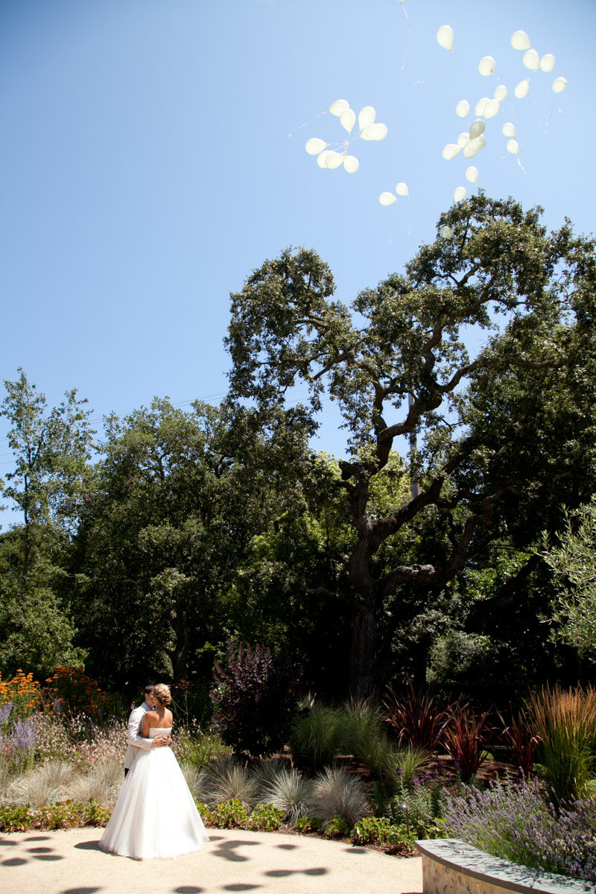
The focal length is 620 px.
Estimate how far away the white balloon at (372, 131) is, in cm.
490.2
